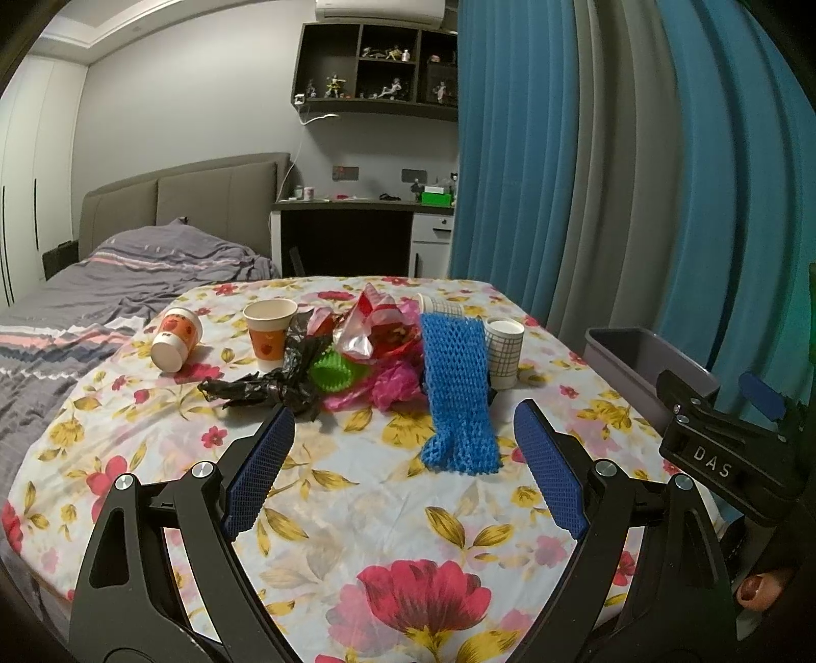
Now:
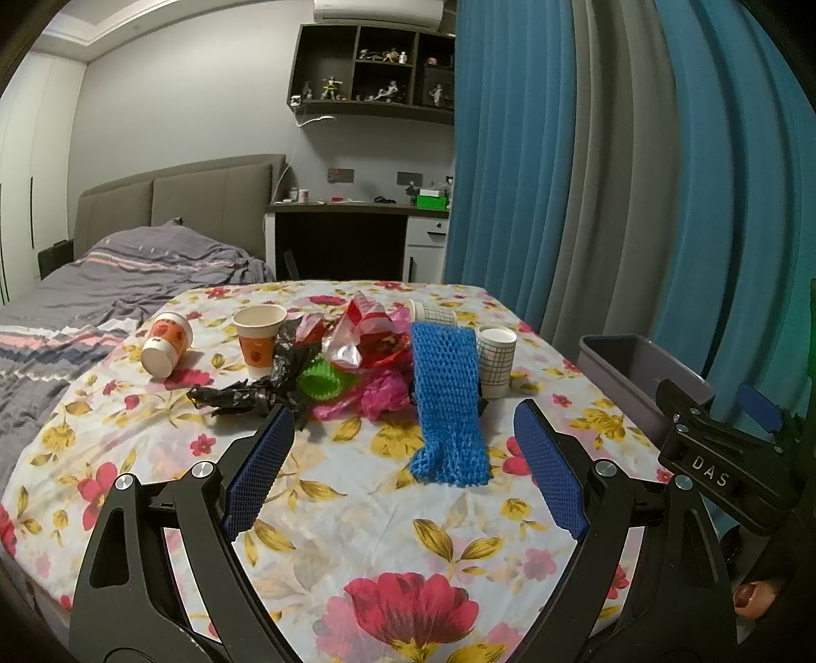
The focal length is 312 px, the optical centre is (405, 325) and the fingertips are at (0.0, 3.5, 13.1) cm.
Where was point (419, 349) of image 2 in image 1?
[429, 340]
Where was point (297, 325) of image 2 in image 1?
[307, 317]
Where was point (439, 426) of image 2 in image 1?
[449, 415]
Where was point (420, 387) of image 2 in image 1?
[431, 377]
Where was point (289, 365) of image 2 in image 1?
[301, 356]
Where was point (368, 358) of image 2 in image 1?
[379, 349]
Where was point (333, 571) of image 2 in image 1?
[346, 560]
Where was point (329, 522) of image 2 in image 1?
[342, 511]
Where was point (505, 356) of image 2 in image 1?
[513, 347]
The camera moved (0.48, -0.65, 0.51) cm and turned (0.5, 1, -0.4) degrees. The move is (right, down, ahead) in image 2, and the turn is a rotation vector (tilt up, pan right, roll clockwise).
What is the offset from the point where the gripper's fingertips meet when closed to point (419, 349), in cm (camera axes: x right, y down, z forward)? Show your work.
Match in image 1: (429, 340)
Lens distortion: small
With the camera's turn undone = (429, 340) rotated by (-0.5, -1, 0.4) degrees = (423, 343)
Shift in y = 343 - 349 = -6 px, too small to triangulate
Depth ≈ 31.6 cm
Right of the camera = (x - centre x) · depth / focal length = (419 - 405) · 31.6 / 312 = 1.4 cm
Down from the camera = (y - centre y) · depth / focal length = (349 - 325) · 31.6 / 312 = 2.4 cm
From the fingertips = (right, down, depth) - fingertips = (1.4, 2.4, 31.6) - (0.0, 3.5, 13.1) = (1.4, -1.1, 18.5) cm
Between the fingers? no
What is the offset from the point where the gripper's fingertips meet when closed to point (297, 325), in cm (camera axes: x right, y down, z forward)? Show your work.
Match in image 1: (307, 317)
Lens distortion: small
With the camera's turn undone = (307, 317) rotated by (-0.5, -1, 0.4) degrees = (301, 319)
Shift in y = 319 - 325 = -6 px, too small to triangulate
Depth ≈ 32.6 cm
Right of the camera ≈ -11.8 cm
Down from the camera ≈ -0.1 cm
From the fingertips = (right, down, depth) - fingertips = (-11.8, -0.1, 32.6) - (0.0, 3.5, 13.1) = (-11.8, -3.6, 19.5) cm
Between the fingers? no
